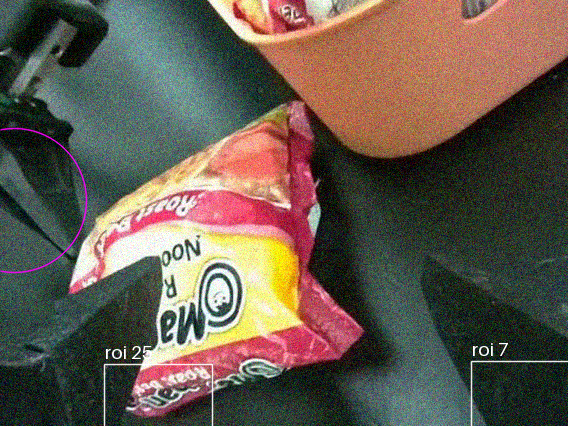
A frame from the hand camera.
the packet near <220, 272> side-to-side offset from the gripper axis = 2.5 centimeters left.
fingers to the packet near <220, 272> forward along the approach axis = 1.8 centimeters.
